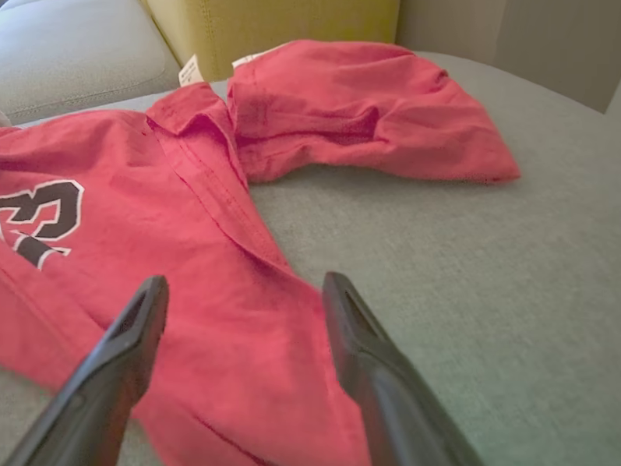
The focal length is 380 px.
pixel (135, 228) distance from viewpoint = 7.2 in
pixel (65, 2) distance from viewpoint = 40.4 in
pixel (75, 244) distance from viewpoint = 7.1 in
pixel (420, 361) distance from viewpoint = 6.1 in
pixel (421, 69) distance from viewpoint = 11.4 in
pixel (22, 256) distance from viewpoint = 6.6 in
